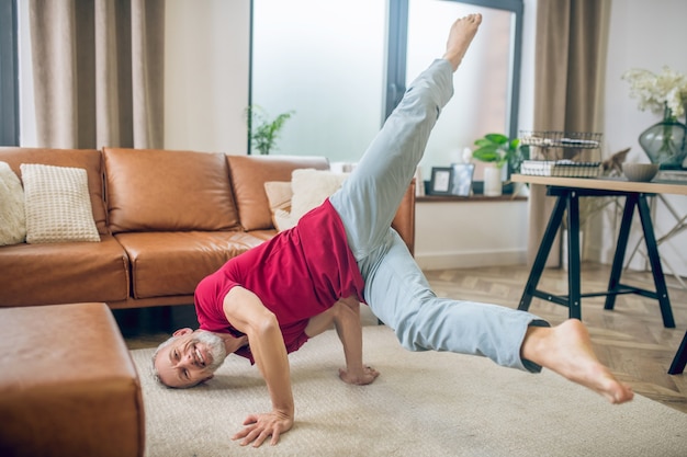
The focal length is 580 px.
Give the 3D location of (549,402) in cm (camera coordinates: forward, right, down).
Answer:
(204, 72, 61)

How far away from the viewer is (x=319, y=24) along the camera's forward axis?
163 inches

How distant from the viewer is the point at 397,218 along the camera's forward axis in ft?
9.48

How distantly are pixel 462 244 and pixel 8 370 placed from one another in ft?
12.4

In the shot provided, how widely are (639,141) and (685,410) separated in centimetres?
275

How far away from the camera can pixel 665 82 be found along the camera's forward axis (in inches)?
152

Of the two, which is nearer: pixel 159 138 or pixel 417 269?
pixel 417 269

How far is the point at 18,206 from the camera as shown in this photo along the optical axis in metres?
2.56

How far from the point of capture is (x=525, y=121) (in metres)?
4.79

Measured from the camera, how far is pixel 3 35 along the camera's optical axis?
3.24 meters

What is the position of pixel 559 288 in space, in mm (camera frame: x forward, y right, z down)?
(3883, 1443, 404)

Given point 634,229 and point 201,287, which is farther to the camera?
point 634,229

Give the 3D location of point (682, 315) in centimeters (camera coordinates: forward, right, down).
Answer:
(328, 192, 49)

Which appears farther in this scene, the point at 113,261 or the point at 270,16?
the point at 270,16

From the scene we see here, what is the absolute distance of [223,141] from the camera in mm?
3797

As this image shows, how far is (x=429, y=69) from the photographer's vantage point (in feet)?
6.64

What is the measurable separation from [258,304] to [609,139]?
159 inches

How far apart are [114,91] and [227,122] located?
2.39 ft

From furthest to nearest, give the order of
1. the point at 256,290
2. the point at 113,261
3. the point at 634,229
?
the point at 634,229
the point at 113,261
the point at 256,290

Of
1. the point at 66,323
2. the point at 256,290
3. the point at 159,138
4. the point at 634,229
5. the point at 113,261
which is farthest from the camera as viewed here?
the point at 634,229

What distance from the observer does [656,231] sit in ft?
14.5

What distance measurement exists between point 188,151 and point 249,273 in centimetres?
163

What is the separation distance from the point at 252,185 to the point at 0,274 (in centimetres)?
140
